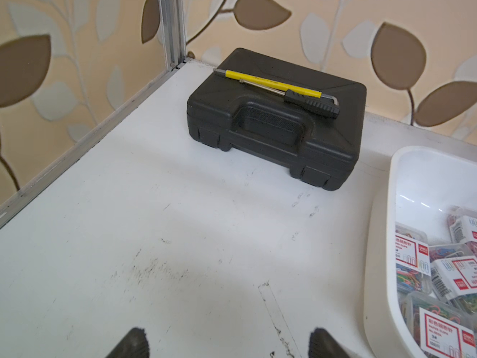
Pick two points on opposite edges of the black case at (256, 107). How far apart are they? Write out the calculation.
Actual size ≈ 22.4 cm
Endpoints: (197, 88), (360, 142)
Apparent size = √((360 - 197)² + (142 - 88)²) = 172 px
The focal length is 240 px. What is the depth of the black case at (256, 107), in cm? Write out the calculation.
Depth = focal length × actual size / apparent size = 240 × 22.4 / 172 = 31.3 cm
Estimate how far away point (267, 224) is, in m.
0.295
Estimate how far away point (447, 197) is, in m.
0.303
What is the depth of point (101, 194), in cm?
30.1
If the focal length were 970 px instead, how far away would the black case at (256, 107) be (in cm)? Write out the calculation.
Depth = focal length × actual size / apparent size = 970 × 22.4 / 172 = 126.3 cm
